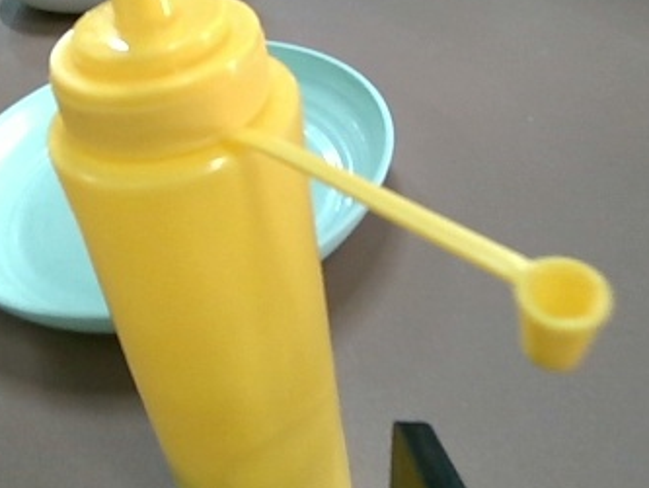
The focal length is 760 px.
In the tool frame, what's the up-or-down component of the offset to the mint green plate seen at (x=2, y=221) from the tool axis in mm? 14 millimeters up
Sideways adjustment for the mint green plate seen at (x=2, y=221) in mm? 86 millimeters to the left
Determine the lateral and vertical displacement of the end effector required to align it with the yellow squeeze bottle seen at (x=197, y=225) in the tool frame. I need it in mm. 6 millimeters to the right, then 53 millimeters up
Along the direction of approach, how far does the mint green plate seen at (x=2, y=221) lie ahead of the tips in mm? 170 millimeters
